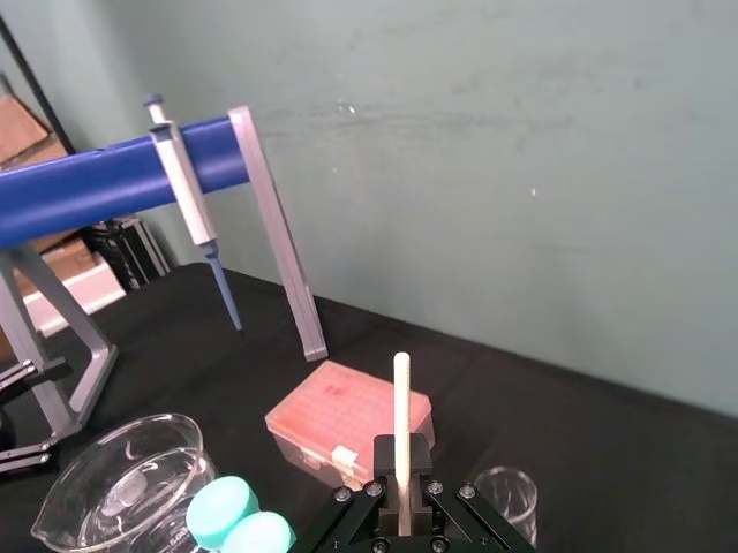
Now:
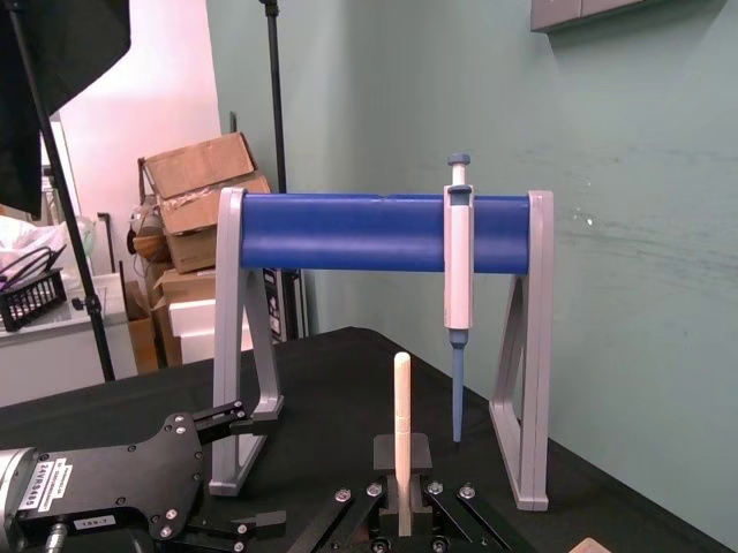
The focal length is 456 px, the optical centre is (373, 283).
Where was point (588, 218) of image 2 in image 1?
[350, 107]
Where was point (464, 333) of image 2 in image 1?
[211, 245]
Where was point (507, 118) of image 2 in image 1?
[258, 25]
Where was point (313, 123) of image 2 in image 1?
[90, 66]
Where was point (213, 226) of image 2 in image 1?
hidden
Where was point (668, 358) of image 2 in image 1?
[437, 209]
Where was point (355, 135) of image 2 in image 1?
[136, 71]
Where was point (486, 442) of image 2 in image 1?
[289, 322]
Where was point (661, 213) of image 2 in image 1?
[396, 89]
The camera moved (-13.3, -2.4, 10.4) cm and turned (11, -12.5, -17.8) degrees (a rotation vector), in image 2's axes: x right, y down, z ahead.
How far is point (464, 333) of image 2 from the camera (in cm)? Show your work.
In image 1: (211, 245)
Lens distortion: small
Corrected for the turn = (211, 245) rotated by (-11, 12.5, 17.8) degrees = (321, 301)
Parallax in x = 321 - 464 = -143 px
Pixels from centre = 321 - 373 = -52 px
Depth = (focal length × move right - pixels from centre × move ahead) / parallax = (456 × (-13.3) - (-52) × 10.4) / (-143) = (-6064.8 - (-540.8)) / (-143) = -5524 / (-143) = 38.6 cm
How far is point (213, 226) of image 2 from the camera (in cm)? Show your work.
In image 1: hidden, so can't triangulate
Depth by eye ≈ 163.1 cm
